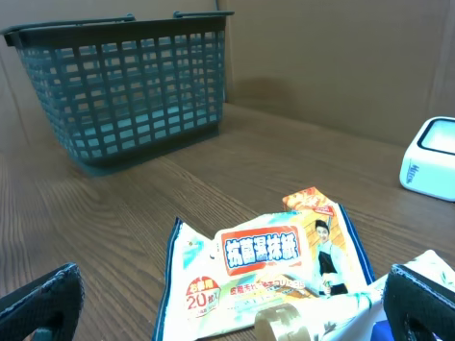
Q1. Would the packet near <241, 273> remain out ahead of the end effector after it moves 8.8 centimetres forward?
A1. Yes

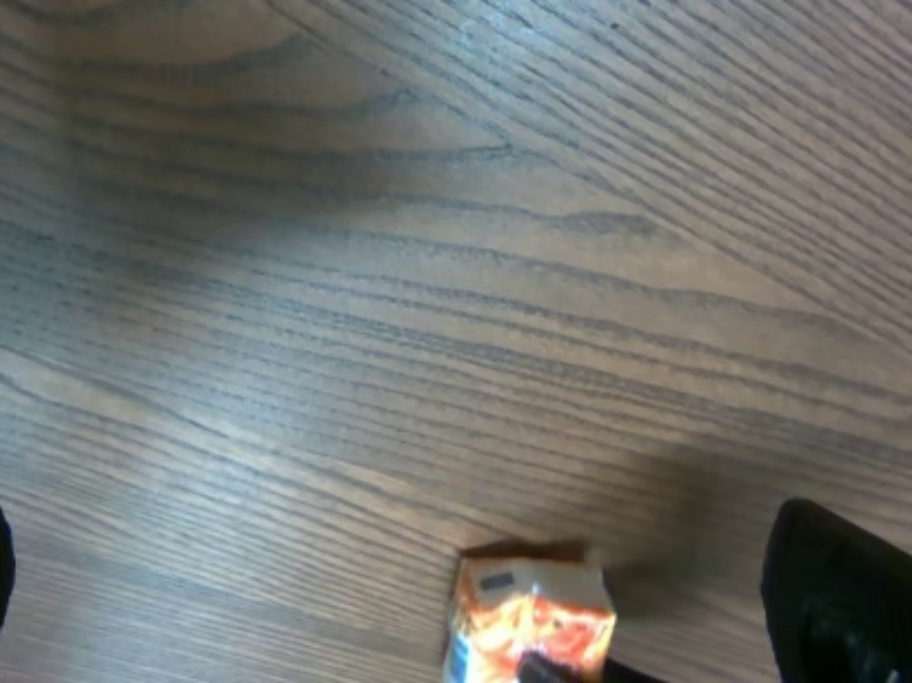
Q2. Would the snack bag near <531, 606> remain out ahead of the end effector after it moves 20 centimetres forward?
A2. No

